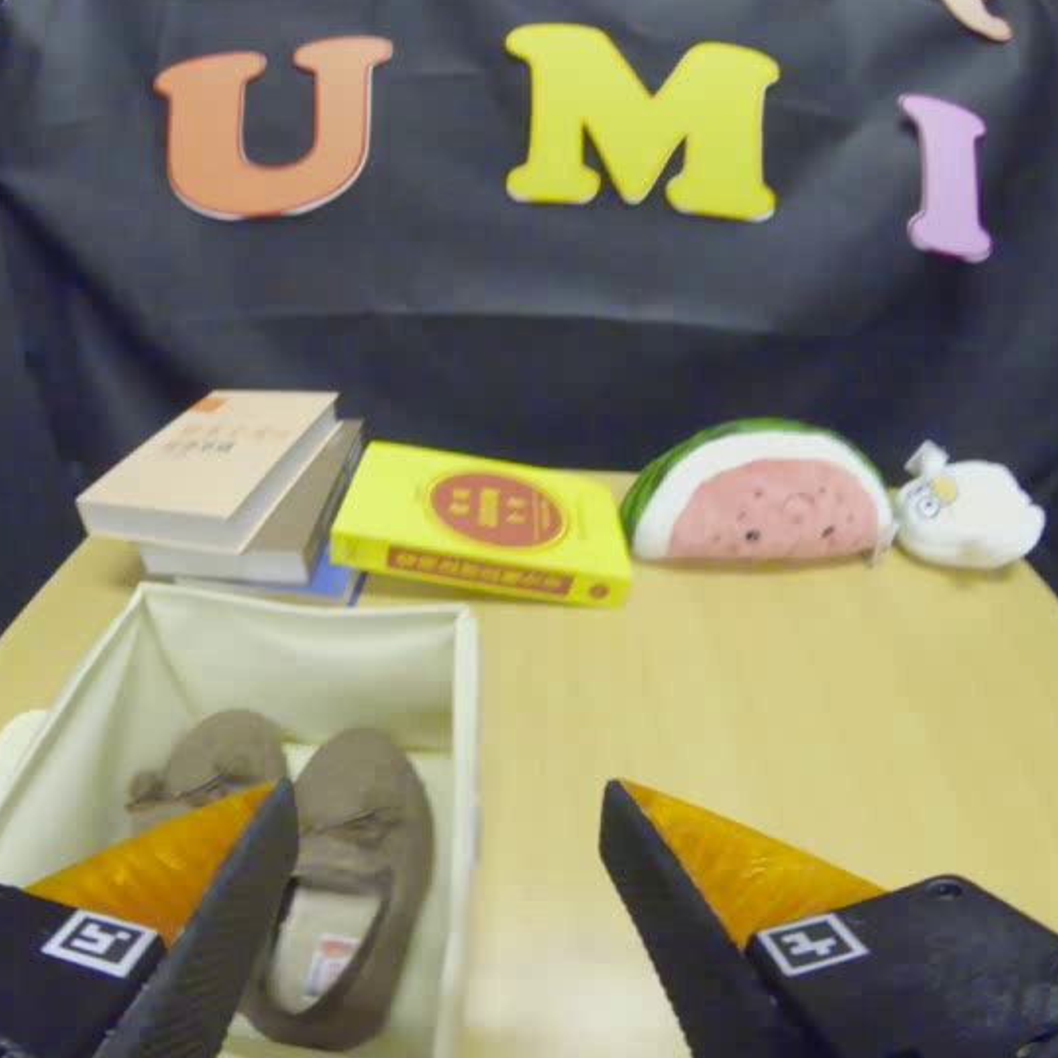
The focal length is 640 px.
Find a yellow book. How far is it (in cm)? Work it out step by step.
Location: (485, 525)
Edges: (344, 501), (626, 549)
Size in the image = sqrt((626 - 344)^2 + (549 - 501)^2) = 286 px
True size ≈ 25.7 cm
Distance from the camera = focal length * true size / size in the image = 640 * 25.7 / 286 = 57.5 cm
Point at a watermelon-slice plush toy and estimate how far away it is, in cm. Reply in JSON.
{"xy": [762, 495], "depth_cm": 55.0}
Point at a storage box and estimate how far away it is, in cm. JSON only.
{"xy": [267, 638], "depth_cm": 31.3}
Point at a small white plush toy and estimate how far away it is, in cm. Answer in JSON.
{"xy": [972, 513], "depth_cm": 53.4}
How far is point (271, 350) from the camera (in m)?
0.811
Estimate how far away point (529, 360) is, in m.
0.805
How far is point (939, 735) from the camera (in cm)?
38.0
